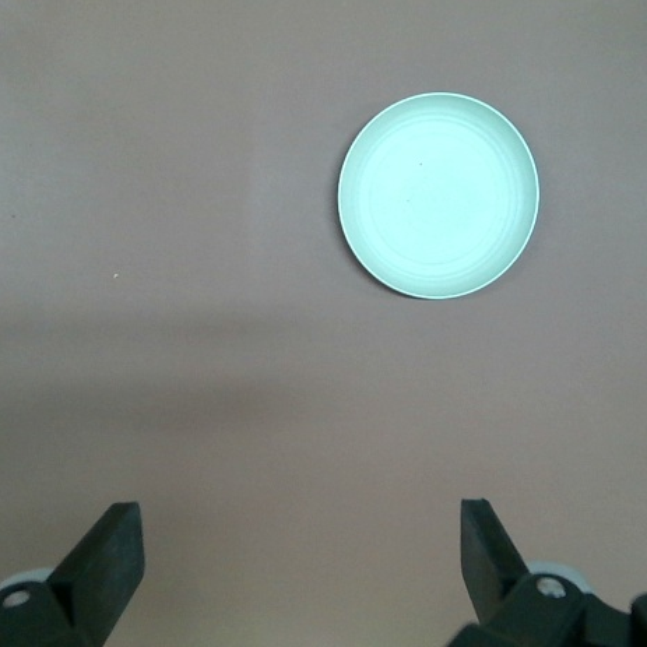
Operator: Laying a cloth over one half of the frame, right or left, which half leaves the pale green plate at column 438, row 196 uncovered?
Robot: left
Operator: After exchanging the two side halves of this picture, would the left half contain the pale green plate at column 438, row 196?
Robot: yes
